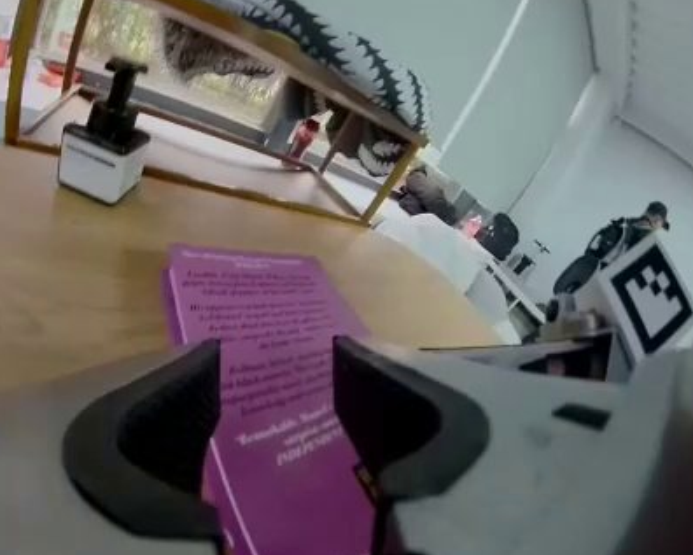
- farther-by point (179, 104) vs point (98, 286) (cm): 47
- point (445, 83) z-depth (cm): 97
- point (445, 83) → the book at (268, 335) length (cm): 128
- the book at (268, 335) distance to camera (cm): 18
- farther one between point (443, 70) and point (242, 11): point (443, 70)
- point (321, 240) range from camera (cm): 41
